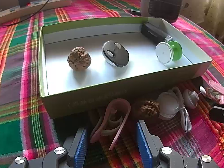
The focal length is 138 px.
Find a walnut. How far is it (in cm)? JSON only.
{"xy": [79, 58], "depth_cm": 15.2}
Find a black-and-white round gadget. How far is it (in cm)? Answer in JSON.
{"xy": [115, 53], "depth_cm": 17.2}
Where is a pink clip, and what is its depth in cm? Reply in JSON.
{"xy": [113, 123], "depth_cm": 12.1}
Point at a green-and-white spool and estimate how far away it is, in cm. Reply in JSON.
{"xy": [168, 52], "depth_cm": 18.3}
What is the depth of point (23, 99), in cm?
13.6
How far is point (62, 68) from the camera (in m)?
0.171
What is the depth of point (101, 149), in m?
0.115
